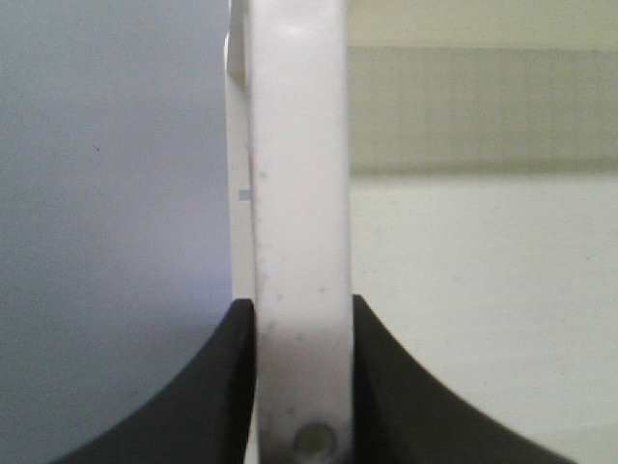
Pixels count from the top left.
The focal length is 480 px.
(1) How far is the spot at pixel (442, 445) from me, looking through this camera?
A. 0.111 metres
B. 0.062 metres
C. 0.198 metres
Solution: B
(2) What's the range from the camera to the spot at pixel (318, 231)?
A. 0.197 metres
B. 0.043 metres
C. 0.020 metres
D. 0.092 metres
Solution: D
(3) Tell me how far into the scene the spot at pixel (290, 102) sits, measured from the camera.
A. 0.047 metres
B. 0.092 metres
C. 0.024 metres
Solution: B
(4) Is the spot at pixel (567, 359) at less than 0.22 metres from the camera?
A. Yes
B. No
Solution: B
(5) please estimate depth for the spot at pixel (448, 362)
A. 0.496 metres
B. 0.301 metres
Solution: B
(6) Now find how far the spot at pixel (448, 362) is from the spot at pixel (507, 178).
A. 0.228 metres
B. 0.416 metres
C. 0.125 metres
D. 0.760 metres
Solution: C
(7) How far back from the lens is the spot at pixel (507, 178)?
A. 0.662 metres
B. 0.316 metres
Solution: B
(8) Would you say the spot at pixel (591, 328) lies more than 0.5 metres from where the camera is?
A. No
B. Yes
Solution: A
